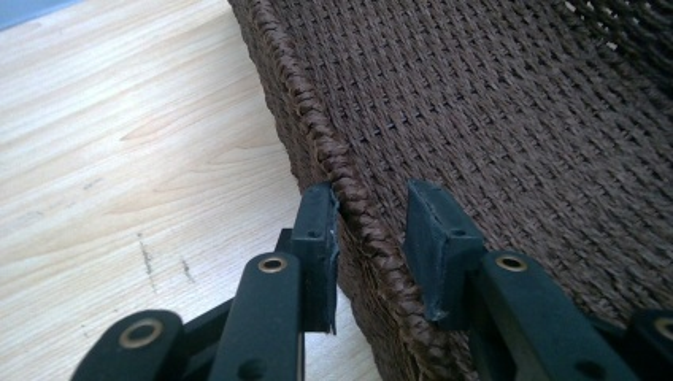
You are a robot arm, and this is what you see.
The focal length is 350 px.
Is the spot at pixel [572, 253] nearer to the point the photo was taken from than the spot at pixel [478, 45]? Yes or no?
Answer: yes
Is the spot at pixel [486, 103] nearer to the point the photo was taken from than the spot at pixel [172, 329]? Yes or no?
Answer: no
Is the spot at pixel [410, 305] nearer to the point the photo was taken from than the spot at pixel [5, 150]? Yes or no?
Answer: yes
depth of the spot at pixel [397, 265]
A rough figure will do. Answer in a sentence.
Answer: The spot at pixel [397, 265] sits 87 millimetres from the camera.
